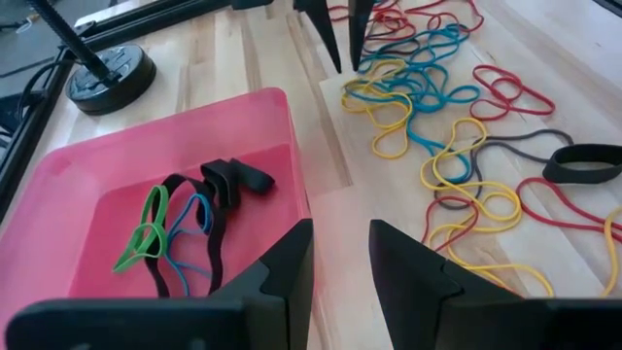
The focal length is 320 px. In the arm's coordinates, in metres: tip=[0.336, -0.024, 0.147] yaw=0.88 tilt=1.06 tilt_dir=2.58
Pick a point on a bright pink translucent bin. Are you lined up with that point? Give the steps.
Bright pink translucent bin: pixel (76, 217)
Where the gripper would land if it went straight down: (376, 333)
Offset right in the picture ~ -0.290 m
Offset up in the picture ~ 0.120 m
Picture right, in the arm's axes = (cos(yaw), sin(yaw)) = (cos(0.88), sin(0.88)) = (0.637, 0.771)
Picture up, in the arm's axes = (-sin(yaw), cos(yaw)) = (-0.771, 0.637)
Move = offset right * picture right + offset up * picture up = -0.290 * (0.637, 0.771) + 0.120 * (-0.771, 0.637) = (-0.277, -0.147) m
New position = tip + move = (0.336, -0.024) + (-0.277, -0.147) = (0.059, -0.171) m
Distance to move = sqrt((-0.277)**2 + (-0.147)**2) = 0.314 m
Lined up (within 0.02 m)? 0.314 >= 0.02, so no
